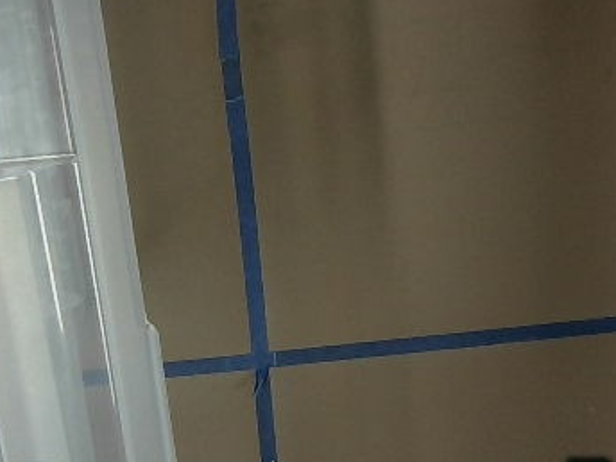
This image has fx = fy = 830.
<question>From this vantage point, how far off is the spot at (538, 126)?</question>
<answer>The spot at (538, 126) lies at roughly 462 millimetres from the camera.</answer>
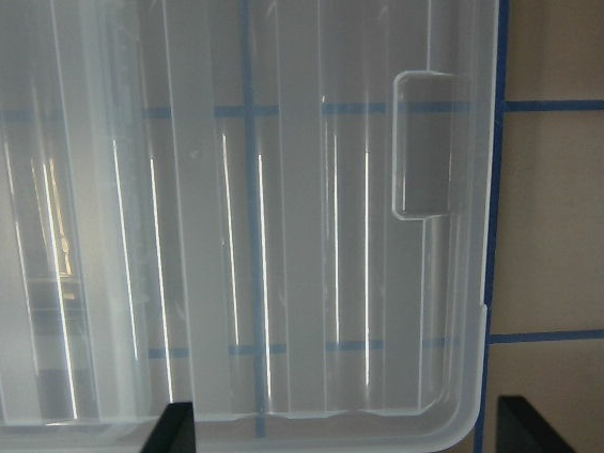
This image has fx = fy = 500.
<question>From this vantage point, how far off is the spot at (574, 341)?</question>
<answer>The spot at (574, 341) lies at roughly 528 millimetres from the camera.</answer>
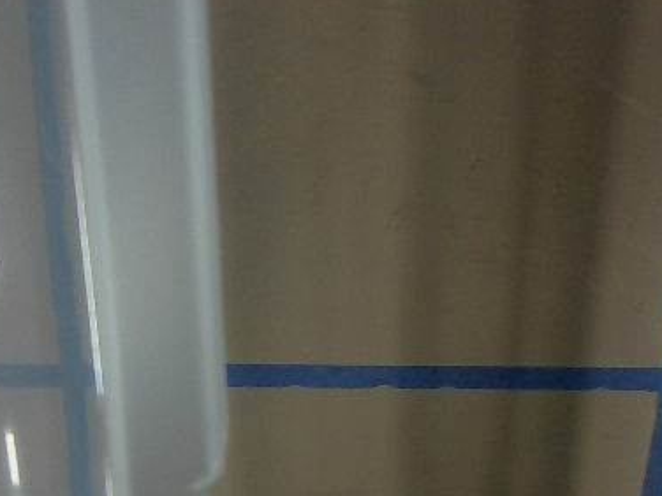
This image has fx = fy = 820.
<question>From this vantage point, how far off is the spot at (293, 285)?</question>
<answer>The spot at (293, 285) lies at roughly 309 millimetres from the camera.</answer>
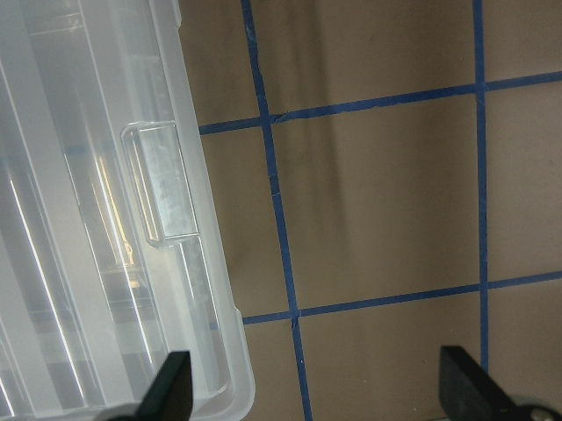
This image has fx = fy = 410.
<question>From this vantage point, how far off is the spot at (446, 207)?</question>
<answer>The spot at (446, 207) lies at roughly 478 millimetres from the camera.</answer>
